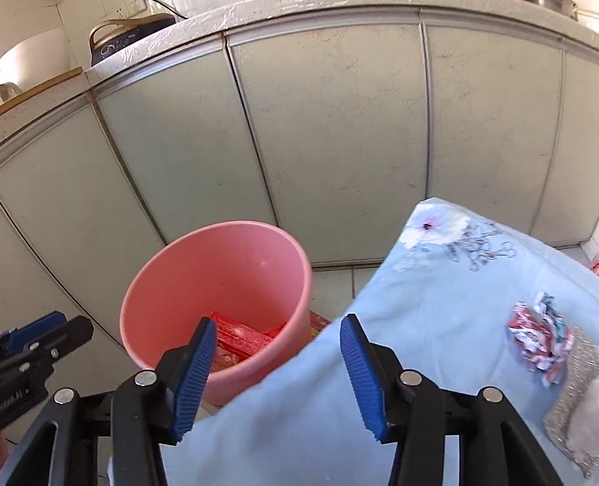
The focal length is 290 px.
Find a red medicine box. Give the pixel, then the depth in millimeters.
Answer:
(239, 337), 404 millimeters

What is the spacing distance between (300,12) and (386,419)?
60.3cm

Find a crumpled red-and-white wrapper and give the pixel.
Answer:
[537, 341]

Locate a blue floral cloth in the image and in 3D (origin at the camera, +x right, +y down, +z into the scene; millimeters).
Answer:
[442, 313], at (130, 63, 237)

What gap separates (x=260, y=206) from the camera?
2.468 ft

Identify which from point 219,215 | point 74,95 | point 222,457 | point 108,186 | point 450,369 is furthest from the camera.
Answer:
point 219,215

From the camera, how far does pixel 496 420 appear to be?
0.052 meters

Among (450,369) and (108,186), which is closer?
(450,369)

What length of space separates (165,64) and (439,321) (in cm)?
67.0

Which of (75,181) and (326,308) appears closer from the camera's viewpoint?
(75,181)

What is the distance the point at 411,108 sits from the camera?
54.1cm

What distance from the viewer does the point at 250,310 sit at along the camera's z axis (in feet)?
1.517

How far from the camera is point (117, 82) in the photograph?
517mm

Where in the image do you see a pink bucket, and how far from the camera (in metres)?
[225, 276], 0.419 metres

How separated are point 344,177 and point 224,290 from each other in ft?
1.313

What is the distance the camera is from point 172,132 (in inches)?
24.26

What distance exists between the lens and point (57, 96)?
1.347 ft

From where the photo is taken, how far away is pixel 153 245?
80.8cm

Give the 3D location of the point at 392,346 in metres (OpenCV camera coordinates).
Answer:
(0.079, 0.085, 0.224)

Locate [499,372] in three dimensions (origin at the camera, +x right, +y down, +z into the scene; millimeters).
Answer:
(167, 105, 182)

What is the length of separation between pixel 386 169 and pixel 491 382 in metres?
0.551
